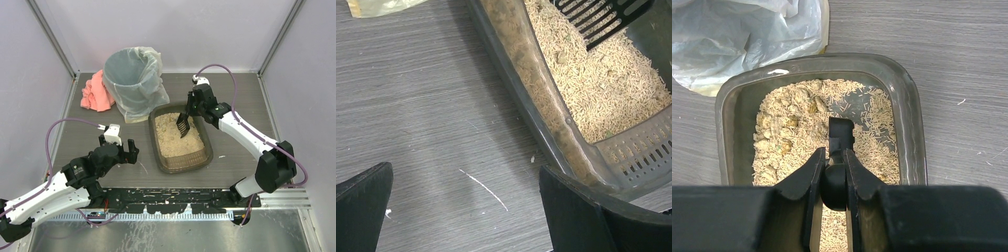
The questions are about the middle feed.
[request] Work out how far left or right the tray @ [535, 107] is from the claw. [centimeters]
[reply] 7.1 centimeters to the right
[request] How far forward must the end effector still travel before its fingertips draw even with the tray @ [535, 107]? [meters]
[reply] About 0.108 meters
